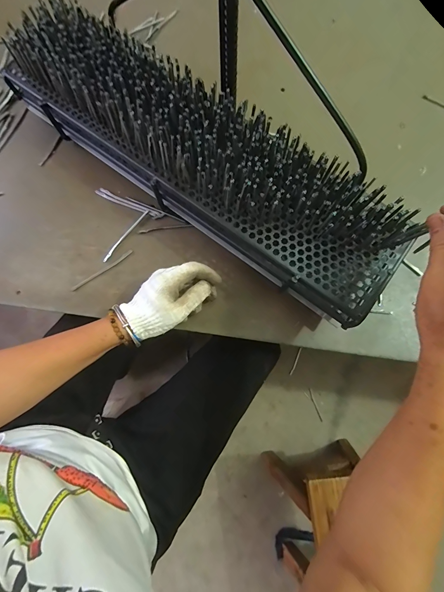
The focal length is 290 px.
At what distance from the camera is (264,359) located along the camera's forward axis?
47.5 cm

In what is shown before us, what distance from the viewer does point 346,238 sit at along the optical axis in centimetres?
34.4

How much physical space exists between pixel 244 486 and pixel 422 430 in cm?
77.1

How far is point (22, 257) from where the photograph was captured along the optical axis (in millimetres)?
439

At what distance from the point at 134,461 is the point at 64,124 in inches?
20.69

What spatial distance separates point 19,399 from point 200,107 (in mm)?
388

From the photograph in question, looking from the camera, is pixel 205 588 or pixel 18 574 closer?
pixel 18 574

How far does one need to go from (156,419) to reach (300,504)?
51.5 cm

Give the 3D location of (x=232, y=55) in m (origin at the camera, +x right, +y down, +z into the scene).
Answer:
(0.012, -0.274, 0.321)

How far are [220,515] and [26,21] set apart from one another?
1.139m

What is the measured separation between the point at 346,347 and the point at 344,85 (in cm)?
47.8

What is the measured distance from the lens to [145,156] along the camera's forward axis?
14.74 inches

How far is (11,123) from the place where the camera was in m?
0.490

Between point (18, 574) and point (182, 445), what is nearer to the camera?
point (18, 574)

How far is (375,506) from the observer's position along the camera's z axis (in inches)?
10.05

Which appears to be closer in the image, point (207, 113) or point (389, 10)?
point (207, 113)

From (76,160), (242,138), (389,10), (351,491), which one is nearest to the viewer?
(351,491)

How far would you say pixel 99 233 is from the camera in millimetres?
441

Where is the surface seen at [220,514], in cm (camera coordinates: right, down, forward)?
(-0.5, 63.4, 84.3)

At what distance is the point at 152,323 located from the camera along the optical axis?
14.15 inches

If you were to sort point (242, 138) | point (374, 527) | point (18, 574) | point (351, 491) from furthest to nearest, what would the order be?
point (242, 138)
point (351, 491)
point (374, 527)
point (18, 574)

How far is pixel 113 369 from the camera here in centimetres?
52.9

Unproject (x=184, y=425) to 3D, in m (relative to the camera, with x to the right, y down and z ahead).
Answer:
(-0.057, 0.197, 0.439)
